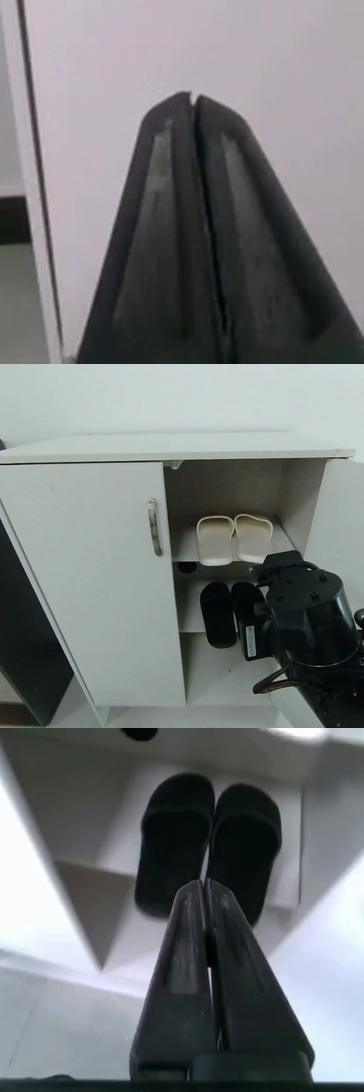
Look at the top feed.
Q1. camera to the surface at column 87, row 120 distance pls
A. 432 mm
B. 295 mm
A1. A. 432 mm

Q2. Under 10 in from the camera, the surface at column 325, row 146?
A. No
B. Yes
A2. A. No

